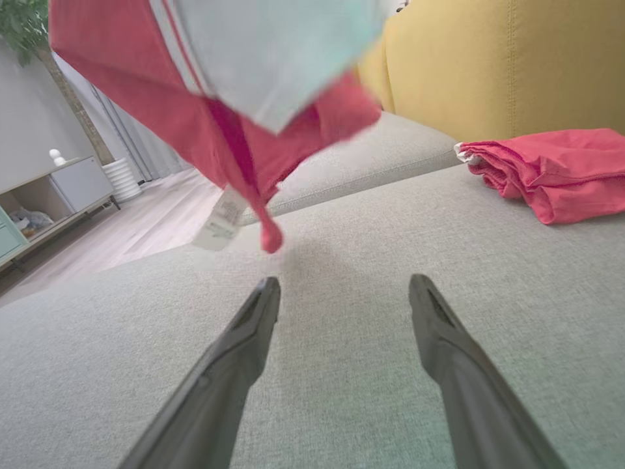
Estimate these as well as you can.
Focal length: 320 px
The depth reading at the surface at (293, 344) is 0.225 m.
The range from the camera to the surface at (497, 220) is 0.281 m.
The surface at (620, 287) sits 0.181 m from the camera.
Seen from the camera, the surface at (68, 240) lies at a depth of 2.612 m.
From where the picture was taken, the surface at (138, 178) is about 3.962 m away.
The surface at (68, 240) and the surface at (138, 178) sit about 1.525 m from each other.
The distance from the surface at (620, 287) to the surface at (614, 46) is 0.543 m.
